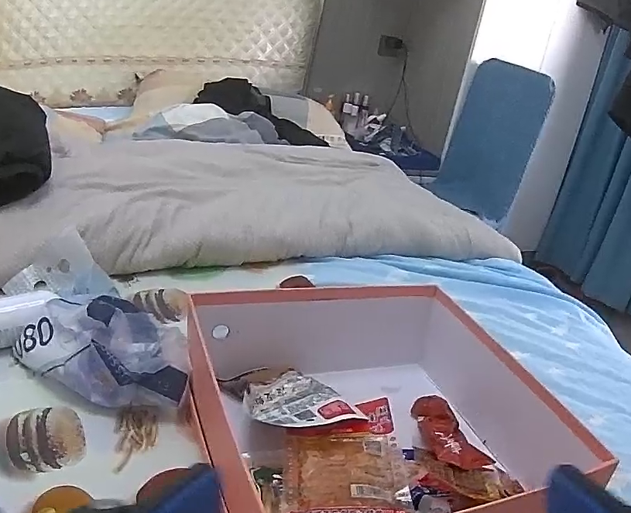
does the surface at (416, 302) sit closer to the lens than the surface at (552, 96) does Yes
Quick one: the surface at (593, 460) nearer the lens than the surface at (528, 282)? Yes
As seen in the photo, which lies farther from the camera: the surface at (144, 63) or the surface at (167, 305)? The surface at (144, 63)
